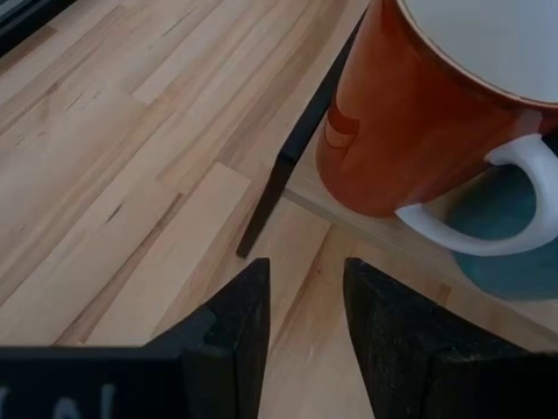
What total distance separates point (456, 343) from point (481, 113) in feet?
0.30

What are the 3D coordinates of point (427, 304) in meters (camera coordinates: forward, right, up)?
(0.076, 0.030, -0.019)

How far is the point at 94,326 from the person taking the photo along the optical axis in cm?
30.2

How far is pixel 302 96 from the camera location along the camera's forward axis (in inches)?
17.13

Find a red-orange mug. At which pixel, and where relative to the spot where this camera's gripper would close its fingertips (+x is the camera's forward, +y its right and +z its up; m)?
(440, 111), offset (0.021, 0.046, 0.054)

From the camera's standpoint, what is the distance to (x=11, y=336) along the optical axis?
28.8 cm

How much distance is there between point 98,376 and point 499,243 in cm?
15.9

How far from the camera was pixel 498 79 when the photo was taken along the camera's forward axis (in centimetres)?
11.9

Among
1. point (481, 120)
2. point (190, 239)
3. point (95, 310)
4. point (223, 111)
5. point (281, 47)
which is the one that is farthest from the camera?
point (281, 47)

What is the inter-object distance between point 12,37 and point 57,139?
127mm

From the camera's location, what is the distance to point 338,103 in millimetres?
178

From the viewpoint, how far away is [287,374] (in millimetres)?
317

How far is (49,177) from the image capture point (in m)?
0.34

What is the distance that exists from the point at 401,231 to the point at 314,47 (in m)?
0.33

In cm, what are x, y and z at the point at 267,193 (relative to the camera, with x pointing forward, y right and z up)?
(23.0, -0.7, 1.0)

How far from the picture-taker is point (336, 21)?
494mm

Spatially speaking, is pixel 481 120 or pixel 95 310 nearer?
pixel 481 120
